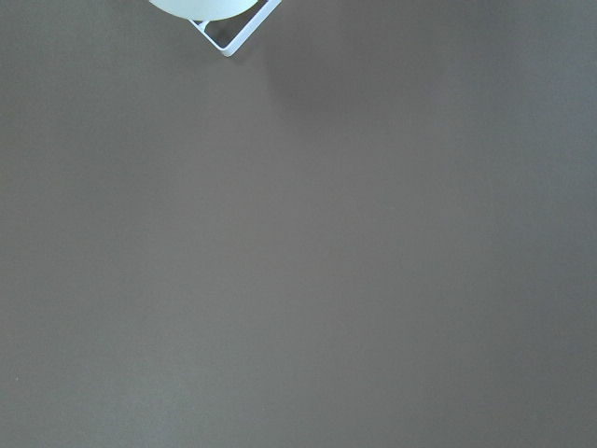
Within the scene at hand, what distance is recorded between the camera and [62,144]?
0.340 m

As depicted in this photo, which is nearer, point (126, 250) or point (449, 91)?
point (449, 91)

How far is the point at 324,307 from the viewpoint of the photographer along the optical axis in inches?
13.00

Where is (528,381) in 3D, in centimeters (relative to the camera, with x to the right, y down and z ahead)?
(17.0, 11.5, 32.0)

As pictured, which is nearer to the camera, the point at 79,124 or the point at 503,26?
the point at 503,26

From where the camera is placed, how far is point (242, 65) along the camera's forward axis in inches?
12.74

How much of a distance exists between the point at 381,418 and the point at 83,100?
0.336 m

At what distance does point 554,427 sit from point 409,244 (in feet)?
0.571

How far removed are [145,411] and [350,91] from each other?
0.296 m

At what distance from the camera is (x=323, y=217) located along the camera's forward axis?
1.069 feet

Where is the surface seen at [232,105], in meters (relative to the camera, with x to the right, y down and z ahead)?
(-0.050, -0.091, 0.326)

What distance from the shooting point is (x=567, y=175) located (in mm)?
309

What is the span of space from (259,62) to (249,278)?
0.534 feet

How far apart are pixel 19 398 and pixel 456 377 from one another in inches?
13.89

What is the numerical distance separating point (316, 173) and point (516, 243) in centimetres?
15.4

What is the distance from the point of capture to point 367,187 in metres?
0.322

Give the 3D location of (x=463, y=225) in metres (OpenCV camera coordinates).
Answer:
(0.120, -0.001, 0.317)

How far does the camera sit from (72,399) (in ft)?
1.158

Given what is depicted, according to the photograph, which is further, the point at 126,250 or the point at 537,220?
the point at 126,250

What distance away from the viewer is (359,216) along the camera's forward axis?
323 mm

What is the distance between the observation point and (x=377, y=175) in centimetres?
32.0
